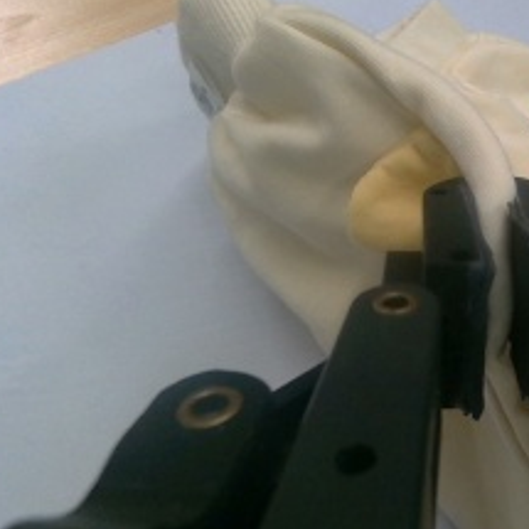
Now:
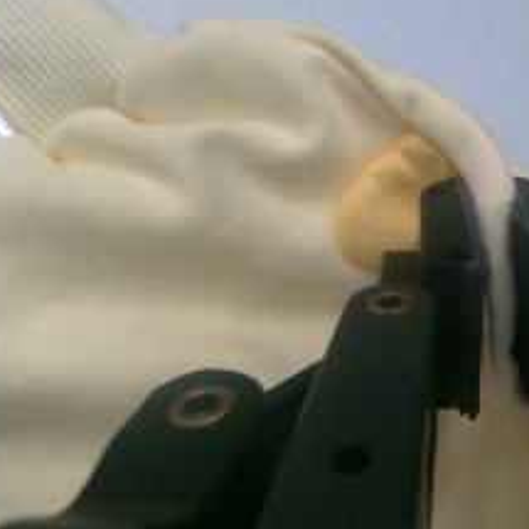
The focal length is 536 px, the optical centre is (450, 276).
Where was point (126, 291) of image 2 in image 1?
hidden
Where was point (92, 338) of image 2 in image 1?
hidden
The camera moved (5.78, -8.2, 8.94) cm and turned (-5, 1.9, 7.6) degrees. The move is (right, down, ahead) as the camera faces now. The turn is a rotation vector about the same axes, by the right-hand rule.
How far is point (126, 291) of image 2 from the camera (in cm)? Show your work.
In image 1: hidden, so can't triangulate
Estimated depth ≈ 12.4 cm
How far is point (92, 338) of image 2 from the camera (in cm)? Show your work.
In image 1: hidden, so can't triangulate
Estimated depth ≈ 11.7 cm
